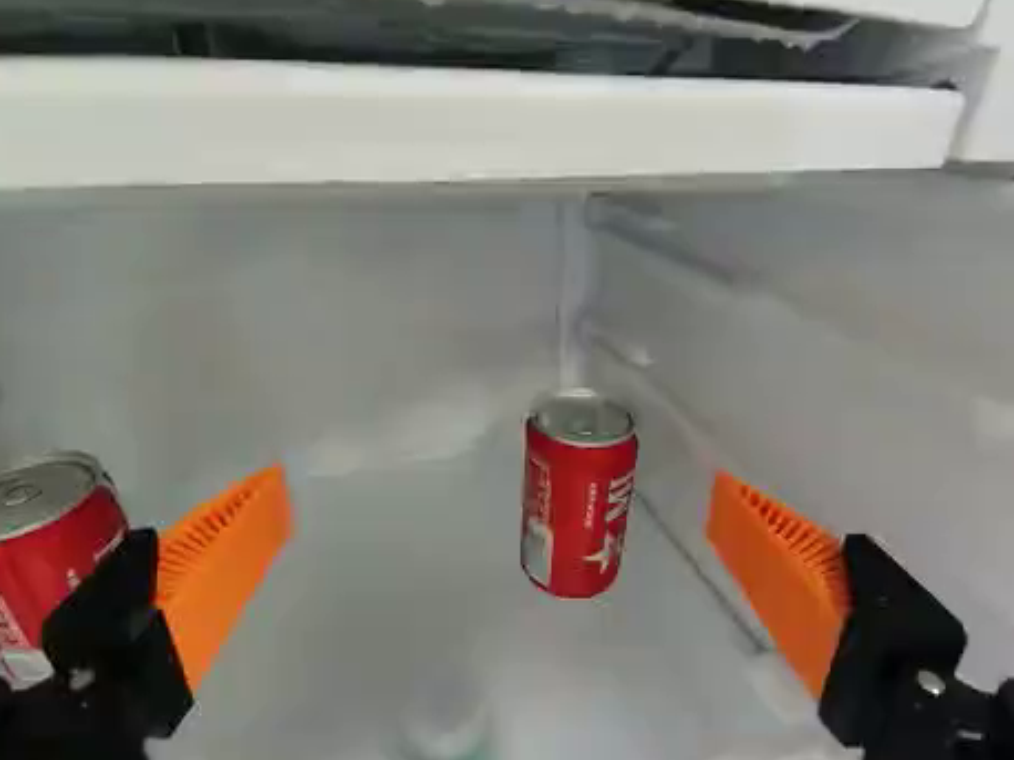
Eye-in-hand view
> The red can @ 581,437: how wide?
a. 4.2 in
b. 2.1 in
b. 2.1 in
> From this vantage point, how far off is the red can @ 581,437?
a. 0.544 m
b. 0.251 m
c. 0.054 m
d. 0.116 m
b. 0.251 m
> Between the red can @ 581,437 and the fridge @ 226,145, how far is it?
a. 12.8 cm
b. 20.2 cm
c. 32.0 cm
b. 20.2 cm
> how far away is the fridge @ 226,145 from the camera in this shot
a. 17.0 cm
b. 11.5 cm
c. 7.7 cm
c. 7.7 cm
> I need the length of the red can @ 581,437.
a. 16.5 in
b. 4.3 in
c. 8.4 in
b. 4.3 in
